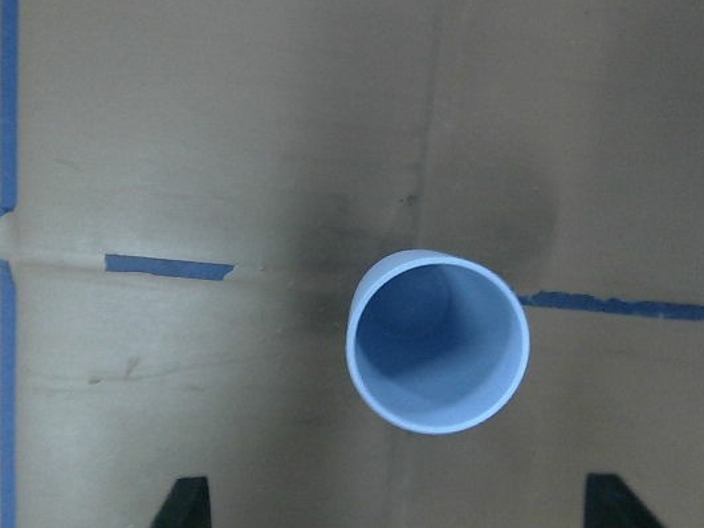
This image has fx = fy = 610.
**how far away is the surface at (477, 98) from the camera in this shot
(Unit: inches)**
Around 13.8 in.

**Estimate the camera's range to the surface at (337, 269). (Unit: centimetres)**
Its depth is about 36.3 cm.

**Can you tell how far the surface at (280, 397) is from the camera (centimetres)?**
That's 37.5 cm.

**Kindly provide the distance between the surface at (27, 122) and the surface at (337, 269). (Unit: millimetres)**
I'd say 193 mm.

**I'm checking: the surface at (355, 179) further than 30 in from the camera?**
No.

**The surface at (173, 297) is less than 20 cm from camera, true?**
No.

